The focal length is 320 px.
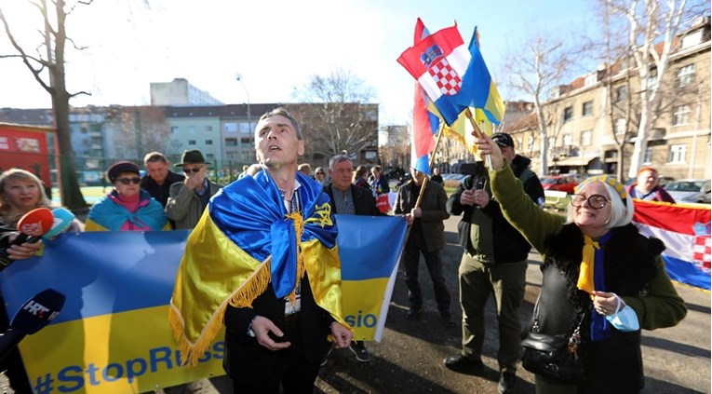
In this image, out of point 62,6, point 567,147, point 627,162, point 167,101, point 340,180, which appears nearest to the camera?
point 340,180

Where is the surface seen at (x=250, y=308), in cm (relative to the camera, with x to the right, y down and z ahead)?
(-53, 57, 162)

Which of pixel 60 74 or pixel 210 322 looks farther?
pixel 60 74

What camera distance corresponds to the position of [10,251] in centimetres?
202

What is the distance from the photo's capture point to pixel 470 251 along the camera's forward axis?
10.00 feet

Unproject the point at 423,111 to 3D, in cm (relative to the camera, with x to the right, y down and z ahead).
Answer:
(65, -83, 308)

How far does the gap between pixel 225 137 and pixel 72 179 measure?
54974 mm

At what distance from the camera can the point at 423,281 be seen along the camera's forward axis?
538 centimetres

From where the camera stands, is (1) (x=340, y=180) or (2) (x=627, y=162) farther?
(2) (x=627, y=162)

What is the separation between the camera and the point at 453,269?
5992 mm

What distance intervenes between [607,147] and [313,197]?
4054cm

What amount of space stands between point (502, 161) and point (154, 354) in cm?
288

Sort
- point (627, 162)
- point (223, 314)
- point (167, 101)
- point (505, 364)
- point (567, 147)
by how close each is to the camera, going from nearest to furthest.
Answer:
point (223, 314)
point (505, 364)
point (627, 162)
point (567, 147)
point (167, 101)

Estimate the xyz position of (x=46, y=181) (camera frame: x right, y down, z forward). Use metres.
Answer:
(-10.13, -0.52, 10.43)

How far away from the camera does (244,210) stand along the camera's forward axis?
5.42 ft

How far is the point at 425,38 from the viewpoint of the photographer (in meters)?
2.76

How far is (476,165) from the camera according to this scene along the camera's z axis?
318cm

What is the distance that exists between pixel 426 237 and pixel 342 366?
1830 mm

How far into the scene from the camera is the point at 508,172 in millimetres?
1918

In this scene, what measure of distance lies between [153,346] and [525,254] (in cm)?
318

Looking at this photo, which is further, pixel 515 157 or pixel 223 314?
pixel 515 157

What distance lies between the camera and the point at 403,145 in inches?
2447

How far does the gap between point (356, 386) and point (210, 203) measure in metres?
2.19
